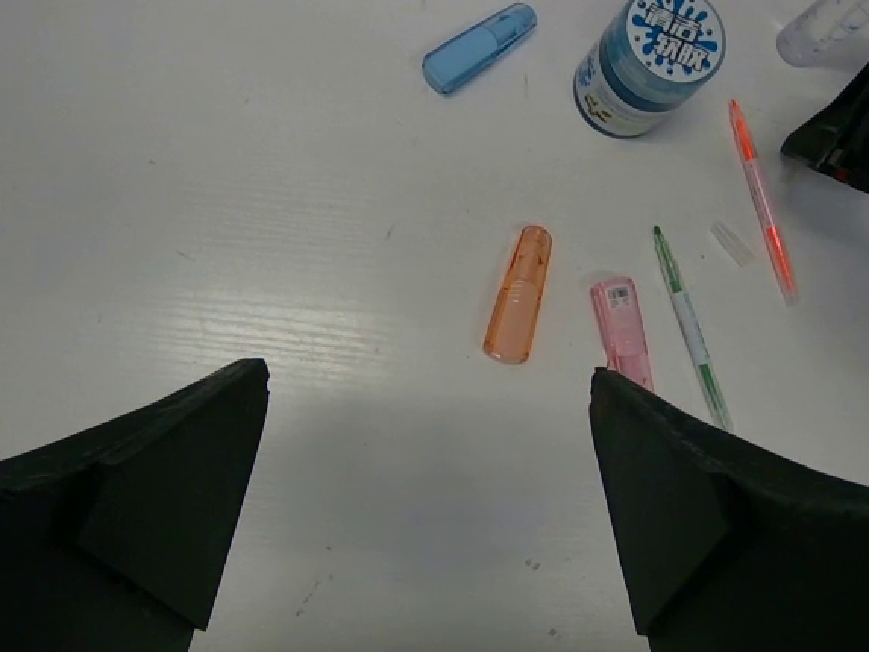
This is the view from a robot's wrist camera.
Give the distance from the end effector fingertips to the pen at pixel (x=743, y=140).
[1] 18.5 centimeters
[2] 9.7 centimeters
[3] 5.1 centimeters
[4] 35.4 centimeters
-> 4
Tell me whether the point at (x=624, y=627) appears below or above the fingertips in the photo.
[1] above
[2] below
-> 2
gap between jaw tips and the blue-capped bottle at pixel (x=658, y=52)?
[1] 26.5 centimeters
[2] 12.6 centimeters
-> 1
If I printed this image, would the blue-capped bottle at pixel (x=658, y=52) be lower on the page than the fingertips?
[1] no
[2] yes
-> 1
